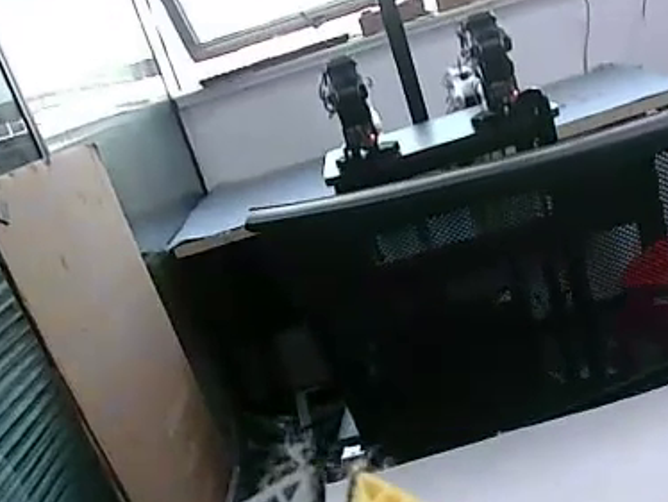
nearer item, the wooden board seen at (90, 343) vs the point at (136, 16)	The wooden board seen at (90, 343).
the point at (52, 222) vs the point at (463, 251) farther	The point at (52, 222).
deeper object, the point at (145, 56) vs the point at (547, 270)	The point at (145, 56).
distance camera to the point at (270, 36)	2.29 meters.
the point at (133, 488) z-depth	1.43 meters.
